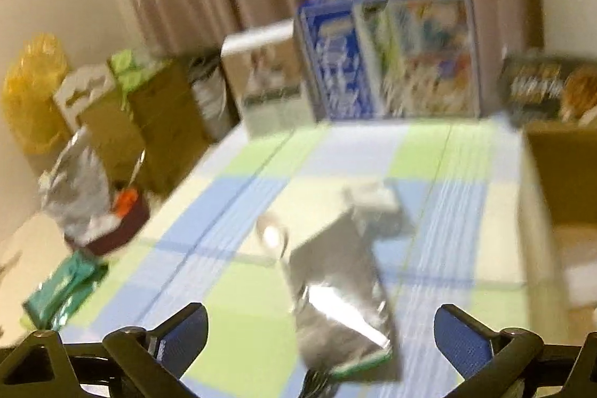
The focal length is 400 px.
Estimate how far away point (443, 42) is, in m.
0.551
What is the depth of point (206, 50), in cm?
158.0
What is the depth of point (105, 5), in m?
1.640
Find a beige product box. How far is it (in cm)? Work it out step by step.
Pixel: (261, 62)
Opposite edges: (231, 88), (303, 71)
Apparent size = √((303 - 231)² + (88 - 71)²) = 74 px
Physical size ≈ 13.1 cm
Distance = focal length × physical size / apparent size = 400 × 13.1 / 74 = 70.8 cm
